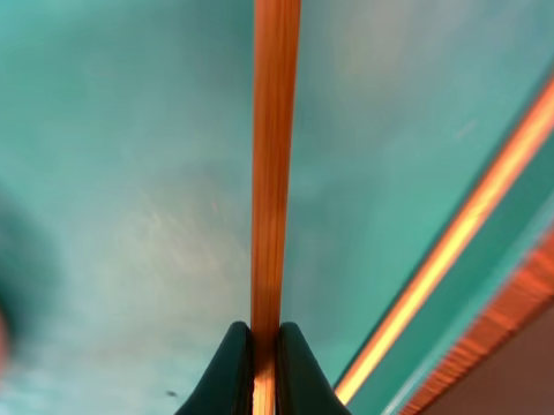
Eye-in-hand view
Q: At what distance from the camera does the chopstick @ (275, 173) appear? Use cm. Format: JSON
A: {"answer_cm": 7.9}
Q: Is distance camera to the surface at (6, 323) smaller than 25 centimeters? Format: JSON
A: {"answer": true}
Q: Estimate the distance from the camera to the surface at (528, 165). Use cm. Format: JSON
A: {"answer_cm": 13.5}
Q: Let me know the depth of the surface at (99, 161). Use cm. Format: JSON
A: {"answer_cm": 13.5}
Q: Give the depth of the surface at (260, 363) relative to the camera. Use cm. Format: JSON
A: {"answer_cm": 8.4}
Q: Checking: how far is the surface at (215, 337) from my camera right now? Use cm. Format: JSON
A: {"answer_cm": 16.6}
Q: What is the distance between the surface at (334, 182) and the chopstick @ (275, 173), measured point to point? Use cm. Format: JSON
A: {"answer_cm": 6.2}
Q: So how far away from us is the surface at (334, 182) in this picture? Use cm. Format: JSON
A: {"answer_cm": 13.8}
